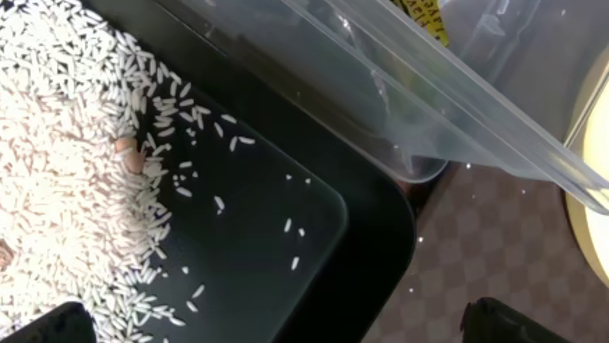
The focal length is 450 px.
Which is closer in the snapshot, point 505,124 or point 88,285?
point 505,124

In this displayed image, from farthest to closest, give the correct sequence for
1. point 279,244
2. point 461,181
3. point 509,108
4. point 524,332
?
1. point 461,181
2. point 279,244
3. point 509,108
4. point 524,332

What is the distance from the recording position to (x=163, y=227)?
0.604 ft

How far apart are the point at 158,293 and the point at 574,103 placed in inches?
8.76

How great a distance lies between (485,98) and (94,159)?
14.1 centimetres

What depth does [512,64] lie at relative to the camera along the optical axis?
22.8 centimetres

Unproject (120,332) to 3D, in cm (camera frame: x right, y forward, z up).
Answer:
(-7.6, 18.1, -6.6)

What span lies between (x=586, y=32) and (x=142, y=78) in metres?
0.22

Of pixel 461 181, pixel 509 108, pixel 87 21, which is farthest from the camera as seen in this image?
pixel 461 181

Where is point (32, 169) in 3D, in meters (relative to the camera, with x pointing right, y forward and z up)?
(-0.104, 0.165, 0.001)

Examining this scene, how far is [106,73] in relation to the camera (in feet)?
0.57

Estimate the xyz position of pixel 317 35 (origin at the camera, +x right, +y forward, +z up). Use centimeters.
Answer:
(0.4, 14.2, 4.3)

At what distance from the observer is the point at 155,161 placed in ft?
0.59

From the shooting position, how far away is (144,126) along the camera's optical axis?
17.9cm

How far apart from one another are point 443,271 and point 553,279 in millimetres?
70

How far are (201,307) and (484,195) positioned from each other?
14.8cm

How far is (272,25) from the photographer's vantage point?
0.16 metres

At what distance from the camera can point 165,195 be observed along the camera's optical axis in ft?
0.60

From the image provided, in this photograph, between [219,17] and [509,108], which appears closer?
[509,108]

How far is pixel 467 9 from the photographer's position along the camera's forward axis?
22.1 cm

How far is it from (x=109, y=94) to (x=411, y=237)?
0.13 meters

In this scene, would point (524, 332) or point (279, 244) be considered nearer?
point (524, 332)

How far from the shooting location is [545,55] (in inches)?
9.10
